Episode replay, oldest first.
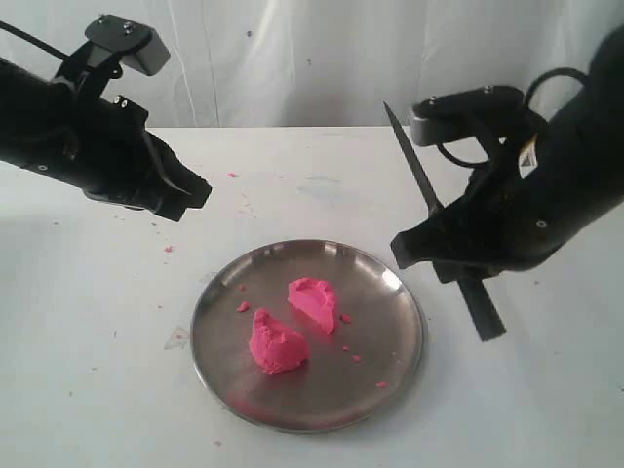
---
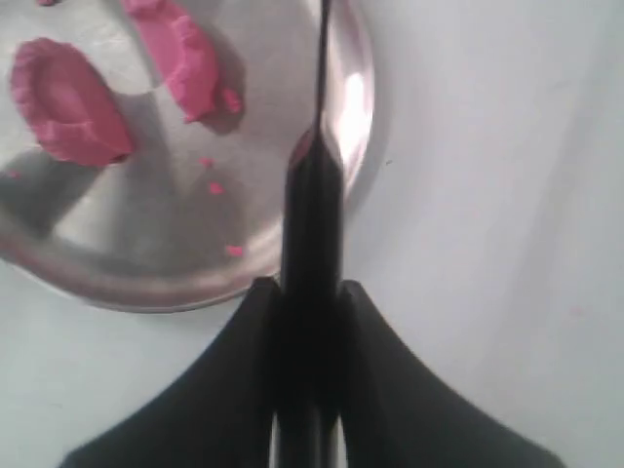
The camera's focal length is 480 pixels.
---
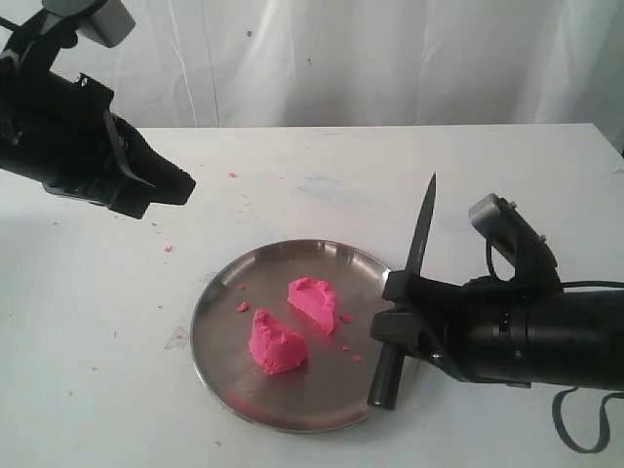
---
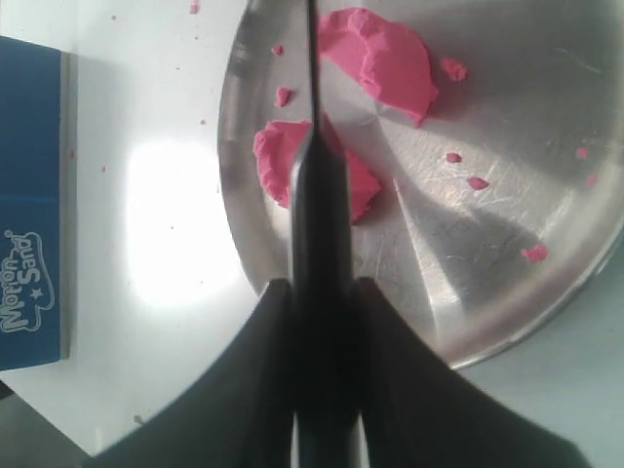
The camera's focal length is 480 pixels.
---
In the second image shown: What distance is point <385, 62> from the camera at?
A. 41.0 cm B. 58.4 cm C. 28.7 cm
C.
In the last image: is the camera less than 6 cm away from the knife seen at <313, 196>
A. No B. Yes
A.
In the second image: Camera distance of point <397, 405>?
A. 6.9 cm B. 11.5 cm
A.
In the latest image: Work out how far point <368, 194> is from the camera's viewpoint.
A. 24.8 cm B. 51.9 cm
A.
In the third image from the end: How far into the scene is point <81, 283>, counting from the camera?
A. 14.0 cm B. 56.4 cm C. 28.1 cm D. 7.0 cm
C.
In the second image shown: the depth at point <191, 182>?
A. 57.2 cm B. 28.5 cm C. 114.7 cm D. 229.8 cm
B.
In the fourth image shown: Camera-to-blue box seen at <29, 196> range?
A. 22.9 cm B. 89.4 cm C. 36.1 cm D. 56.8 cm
D.
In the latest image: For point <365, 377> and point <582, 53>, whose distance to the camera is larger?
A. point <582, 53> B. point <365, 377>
A.
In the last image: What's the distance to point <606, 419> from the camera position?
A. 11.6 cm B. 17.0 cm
B.
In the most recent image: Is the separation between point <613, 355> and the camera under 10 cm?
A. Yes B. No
B.
